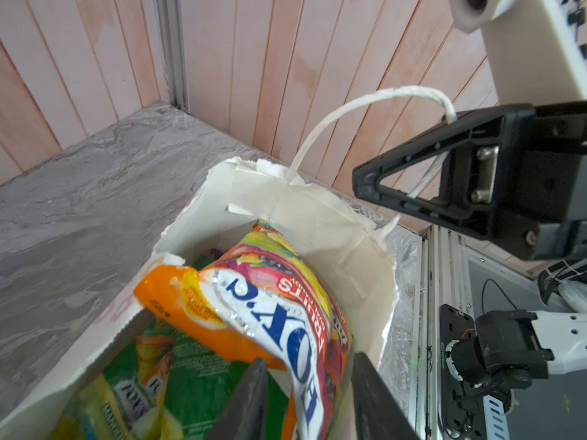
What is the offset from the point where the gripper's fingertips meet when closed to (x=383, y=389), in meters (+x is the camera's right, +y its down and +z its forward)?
(0.021, -0.006, -0.022)

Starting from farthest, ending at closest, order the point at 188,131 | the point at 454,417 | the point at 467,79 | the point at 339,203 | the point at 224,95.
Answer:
the point at 224,95
the point at 188,131
the point at 467,79
the point at 454,417
the point at 339,203

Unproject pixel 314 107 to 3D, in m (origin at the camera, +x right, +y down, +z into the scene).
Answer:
(0.050, -0.239, 0.569)

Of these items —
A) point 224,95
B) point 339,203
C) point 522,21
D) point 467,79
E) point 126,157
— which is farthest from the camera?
point 224,95

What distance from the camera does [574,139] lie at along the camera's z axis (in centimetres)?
10.0

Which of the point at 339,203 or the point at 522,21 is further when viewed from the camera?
the point at 339,203

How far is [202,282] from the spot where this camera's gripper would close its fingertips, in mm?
55

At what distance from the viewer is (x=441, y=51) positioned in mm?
423

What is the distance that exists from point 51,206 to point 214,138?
311mm

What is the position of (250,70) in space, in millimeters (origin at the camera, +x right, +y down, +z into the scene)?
(-95, -311, 569)

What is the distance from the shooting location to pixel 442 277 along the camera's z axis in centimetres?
52.3

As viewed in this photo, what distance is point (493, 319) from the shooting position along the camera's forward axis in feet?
1.098

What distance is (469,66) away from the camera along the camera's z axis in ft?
1.380

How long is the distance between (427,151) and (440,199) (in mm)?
34

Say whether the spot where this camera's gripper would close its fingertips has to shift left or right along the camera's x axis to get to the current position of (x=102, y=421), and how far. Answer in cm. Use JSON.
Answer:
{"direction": "left", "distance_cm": 11.2}

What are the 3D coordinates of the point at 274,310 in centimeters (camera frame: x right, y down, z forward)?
(-0.9, 4.0, 11.6)

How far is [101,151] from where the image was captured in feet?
1.629

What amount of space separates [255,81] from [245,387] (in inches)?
24.28

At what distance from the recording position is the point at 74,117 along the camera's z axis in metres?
0.473

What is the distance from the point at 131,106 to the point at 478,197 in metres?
0.667

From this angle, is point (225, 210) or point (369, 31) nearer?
point (225, 210)

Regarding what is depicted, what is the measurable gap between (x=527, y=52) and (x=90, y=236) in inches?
20.36

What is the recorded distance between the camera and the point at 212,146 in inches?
22.84

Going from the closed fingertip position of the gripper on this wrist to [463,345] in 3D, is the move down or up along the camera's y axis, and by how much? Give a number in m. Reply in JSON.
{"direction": "down", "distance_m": 0.142}

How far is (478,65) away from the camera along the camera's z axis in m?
0.415

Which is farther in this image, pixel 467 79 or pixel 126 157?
pixel 126 157

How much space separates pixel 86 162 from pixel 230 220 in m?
0.410
